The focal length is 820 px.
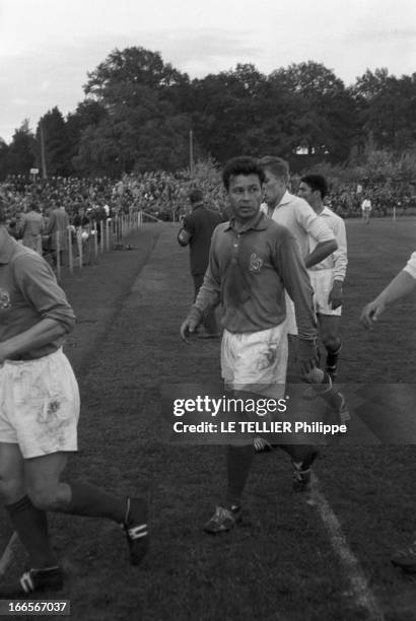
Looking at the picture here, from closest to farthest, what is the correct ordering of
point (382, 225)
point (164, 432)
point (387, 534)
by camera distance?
point (387, 534) < point (164, 432) < point (382, 225)

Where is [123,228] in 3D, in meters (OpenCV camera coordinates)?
(-3.83, -3.69, 37.06)

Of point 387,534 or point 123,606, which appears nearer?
point 123,606

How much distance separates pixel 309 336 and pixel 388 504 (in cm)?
129

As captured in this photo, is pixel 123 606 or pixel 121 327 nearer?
pixel 123 606

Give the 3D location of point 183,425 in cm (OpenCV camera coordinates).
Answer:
(-18, 82, 586)

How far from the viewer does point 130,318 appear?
13.6 m

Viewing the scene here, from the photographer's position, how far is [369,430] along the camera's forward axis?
21.8ft

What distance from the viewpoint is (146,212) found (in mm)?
56344

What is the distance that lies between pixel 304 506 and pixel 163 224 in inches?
1882

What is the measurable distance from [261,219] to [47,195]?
2898 centimetres

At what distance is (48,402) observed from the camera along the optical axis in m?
3.65

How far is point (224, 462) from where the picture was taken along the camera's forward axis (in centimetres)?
593

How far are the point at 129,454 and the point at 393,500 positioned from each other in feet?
6.66

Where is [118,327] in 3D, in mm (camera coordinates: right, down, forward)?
(-1384, 258, 12625)

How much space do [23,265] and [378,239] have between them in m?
32.9

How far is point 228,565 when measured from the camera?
4.18m

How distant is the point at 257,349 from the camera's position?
4492 mm

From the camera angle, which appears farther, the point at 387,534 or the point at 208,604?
the point at 387,534

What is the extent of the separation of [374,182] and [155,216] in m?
31.2

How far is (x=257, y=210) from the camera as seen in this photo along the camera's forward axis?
14.8 ft

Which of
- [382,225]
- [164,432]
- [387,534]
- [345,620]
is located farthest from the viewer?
[382,225]

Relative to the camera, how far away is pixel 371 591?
3889 mm
